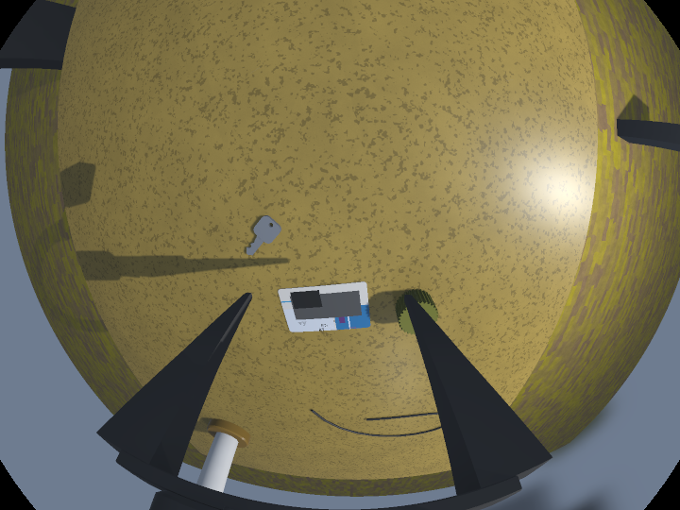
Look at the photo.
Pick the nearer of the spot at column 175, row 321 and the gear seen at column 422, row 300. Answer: the gear seen at column 422, row 300
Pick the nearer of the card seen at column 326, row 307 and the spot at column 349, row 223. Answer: the spot at column 349, row 223
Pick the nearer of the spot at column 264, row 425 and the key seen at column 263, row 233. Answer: the key seen at column 263, row 233
